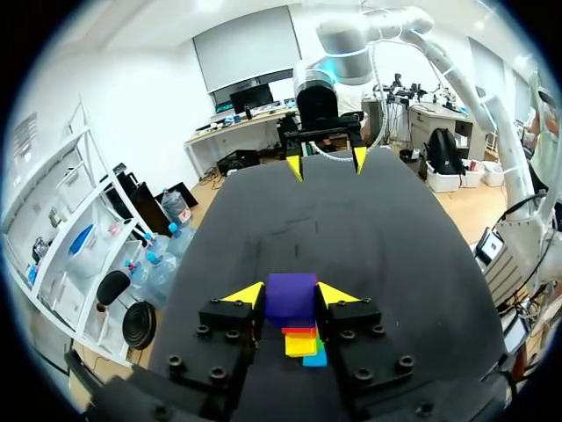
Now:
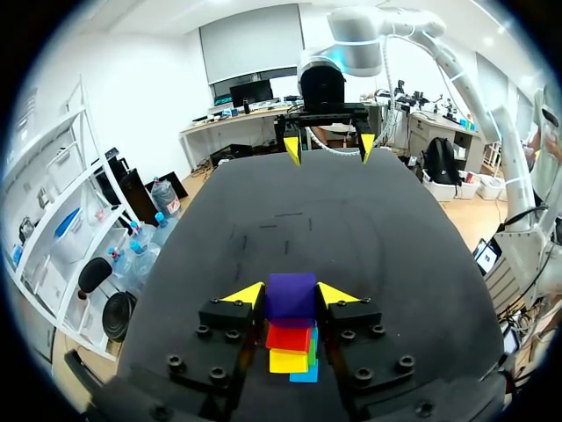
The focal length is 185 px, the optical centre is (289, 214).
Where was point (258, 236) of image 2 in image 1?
[270, 242]
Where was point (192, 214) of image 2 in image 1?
[207, 224]
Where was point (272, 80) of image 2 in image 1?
[271, 84]
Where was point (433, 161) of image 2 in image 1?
[436, 152]
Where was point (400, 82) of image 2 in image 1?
[397, 75]
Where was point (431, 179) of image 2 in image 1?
[435, 171]
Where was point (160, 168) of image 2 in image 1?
[168, 178]
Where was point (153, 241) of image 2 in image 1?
[168, 251]
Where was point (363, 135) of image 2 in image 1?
[355, 149]
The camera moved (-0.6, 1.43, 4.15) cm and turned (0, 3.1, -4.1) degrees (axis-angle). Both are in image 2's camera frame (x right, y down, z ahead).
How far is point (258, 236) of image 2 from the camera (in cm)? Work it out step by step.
Match in image 1: (270, 242)
Lens distortion: small
With the camera's turn undone = (270, 242) rotated by (0, -3.1, 4.1) degrees = (258, 240)
Disparity in y = 240 - 236 = 4 px, too small to triangulate
Depth by eye ≈ 36.5 cm
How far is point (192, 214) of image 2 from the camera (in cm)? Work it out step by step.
Match in image 1: (207, 224)
Lens distortion: too large to triangulate
Depth by eye ≈ 45.9 cm
